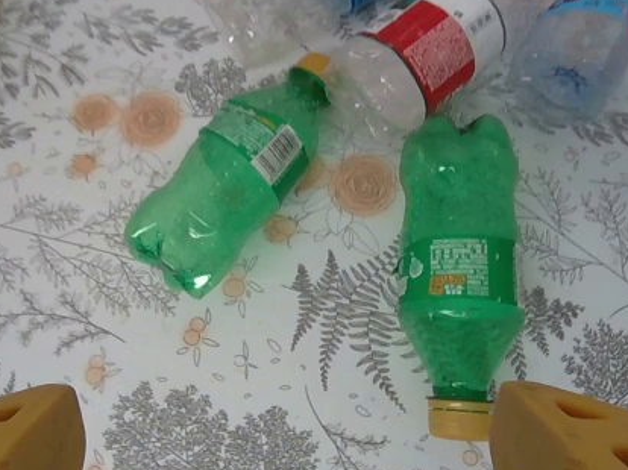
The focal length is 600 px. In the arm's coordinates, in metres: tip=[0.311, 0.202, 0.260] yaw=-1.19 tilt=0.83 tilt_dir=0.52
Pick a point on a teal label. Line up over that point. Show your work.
Teal label: at (257, 132)
Where the gripper would land: (355, 416)
Offset right in the picture: about -0.042 m
Offset up in the picture: about 0.143 m
Picture right, in the arm's axes = (cos(yaw), sin(yaw)) = (cos(-1.19), sin(-1.19)) = (0.372, -0.928)
Picture up, in the arm's axes = (-sin(yaw), cos(yaw)) = (0.928, 0.372)
Move = offset right * picture right + offset up * picture up = -0.042 * (0.372, -0.928) + 0.143 * (0.928, 0.372) = (0.117, 0.092) m
Goal = tip + move = (0.311, 0.202) + (0.117, 0.092) = (0.428, 0.294) m
Distance to move = sqrt(0.117^2 + 0.092^2) = 0.149 m
Lined up before the move (within 0.02 m)? 0.149 >= 0.02, so no
